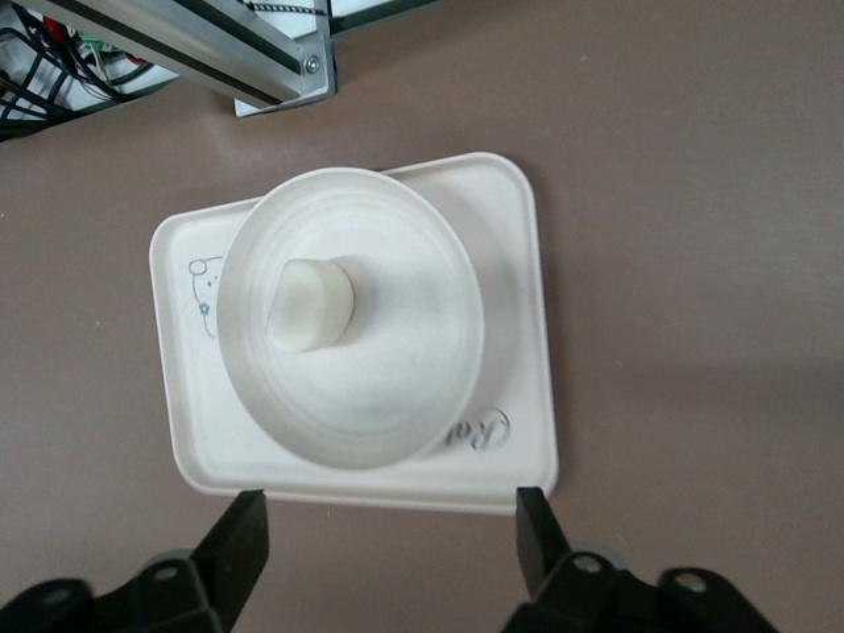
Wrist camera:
<question>How far does the TCP still need to travel forward to reach the level of the bun in meters? Roughly is fine. Number only.</question>
<answer>0.16</answer>
<question>Tell me how far into the scene the tray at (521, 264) sits, measured from the camera. Give it in meters. Roughly is fine. Number only.</question>
<answer>0.31</answer>
<question>Give me the in-plane correction for aiming the gripper at the tray. Give it in meters. Roughly is fine.</question>
<answer>right by 0.07, up by 0.08</answer>
<question>how far ahead of the gripper tips is the plate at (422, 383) along its axis
Give it in meters. Roughly is fine. Number only.</question>
<answer>0.17</answer>
